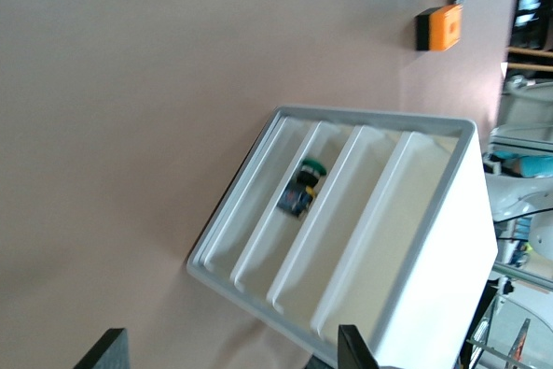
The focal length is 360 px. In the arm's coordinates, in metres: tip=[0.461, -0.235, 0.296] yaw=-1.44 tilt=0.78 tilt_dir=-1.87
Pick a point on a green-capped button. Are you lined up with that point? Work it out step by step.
Green-capped button: pixel (299, 187)
Going straight down, the gripper lands at: (51, 181)
Gap right in the image ≈ 0.265 m
Gap up in the image ≈ -0.049 m
Image right, in the arm's axes = (cos(yaw), sin(yaw)) = (cos(-1.44), sin(-1.44)) = (0.130, -0.991)
Image up, in the arm's axes = (-sin(yaw), cos(yaw)) = (0.991, 0.130)
Move = gap right × image right + gap up × image up = 0.265 × (0.130, -0.991) + (-0.049) × (0.991, 0.130) = (-0.014, -0.269) m
Goal = tip + move = (0.461, -0.235) + (-0.014, -0.269) = (0.447, -0.504) m
Distance to move = √((-0.014)² + (-0.269)²) = 0.269 m
Lined up (within 0.02 m)? 0.269 ≥ 0.02, so no
